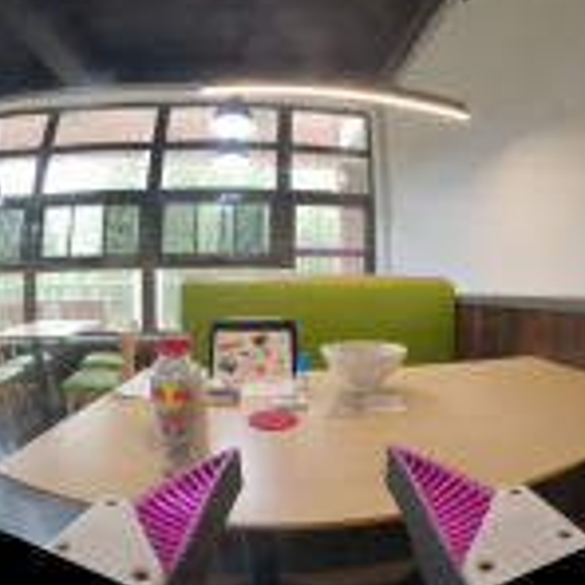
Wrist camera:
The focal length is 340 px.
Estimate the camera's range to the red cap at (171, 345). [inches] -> Around 13.9in
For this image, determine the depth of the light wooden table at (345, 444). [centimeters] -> Around 46.2cm
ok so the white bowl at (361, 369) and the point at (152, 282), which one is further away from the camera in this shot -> The point at (152, 282)
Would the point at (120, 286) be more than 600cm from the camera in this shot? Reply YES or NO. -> NO
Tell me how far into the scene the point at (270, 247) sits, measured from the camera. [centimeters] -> Around 337.6cm
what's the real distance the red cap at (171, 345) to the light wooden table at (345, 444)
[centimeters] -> Around 28.5cm
